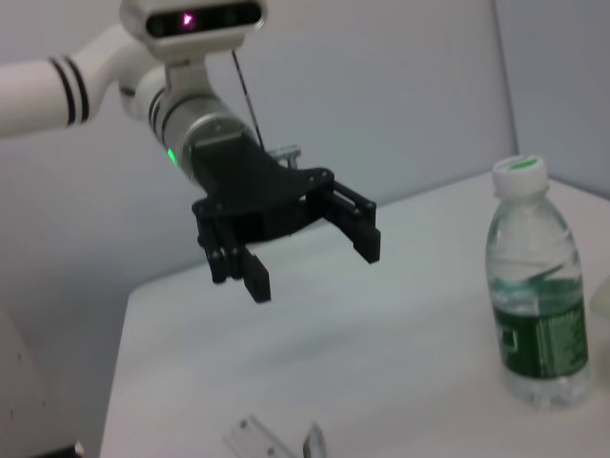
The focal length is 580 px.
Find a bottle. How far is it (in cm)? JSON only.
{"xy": [533, 316], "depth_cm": 38.3}
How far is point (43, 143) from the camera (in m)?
0.745
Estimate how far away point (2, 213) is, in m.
0.762
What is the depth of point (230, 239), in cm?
32.5
